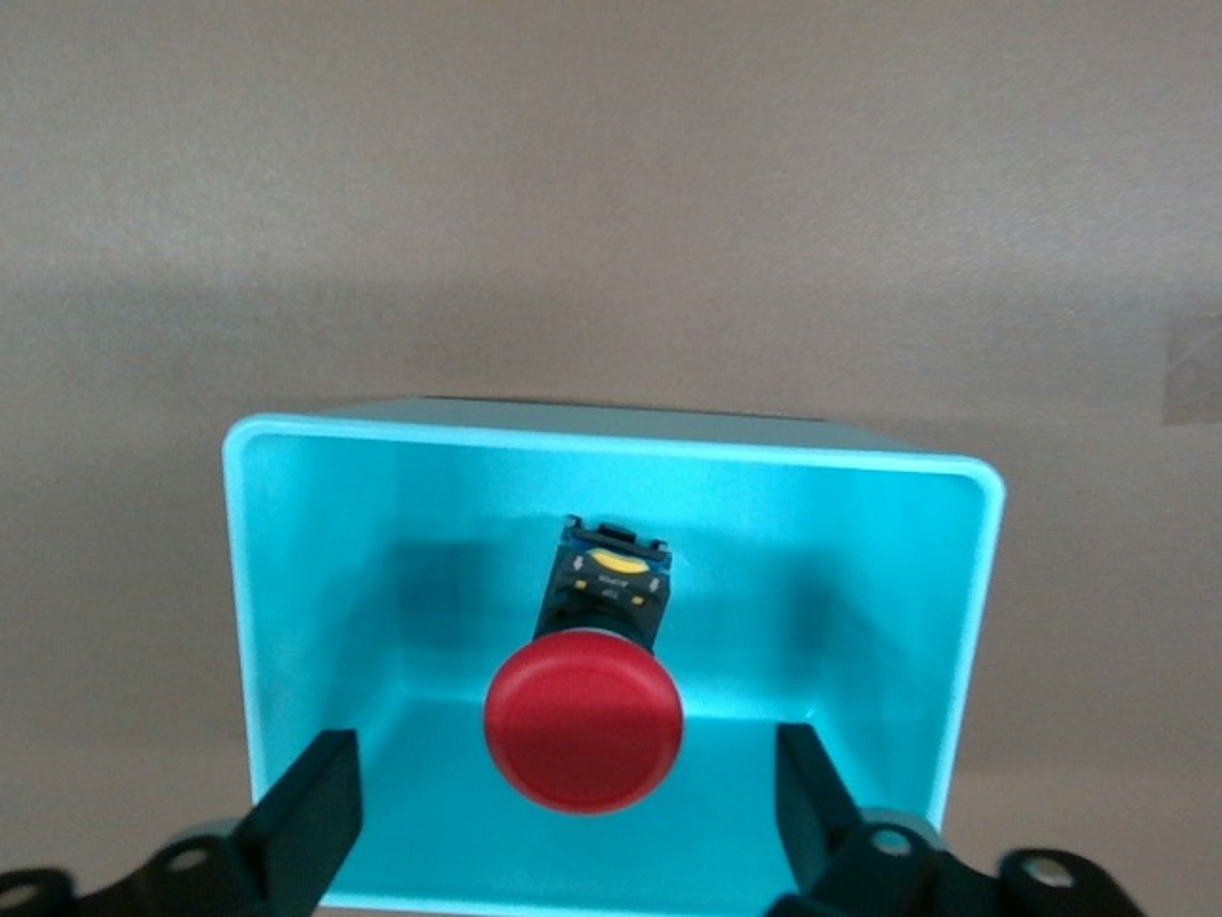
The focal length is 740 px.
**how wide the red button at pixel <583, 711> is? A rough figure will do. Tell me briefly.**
Best guess: 4 cm.

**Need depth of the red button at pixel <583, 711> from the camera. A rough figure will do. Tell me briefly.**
Estimated at 14 cm.

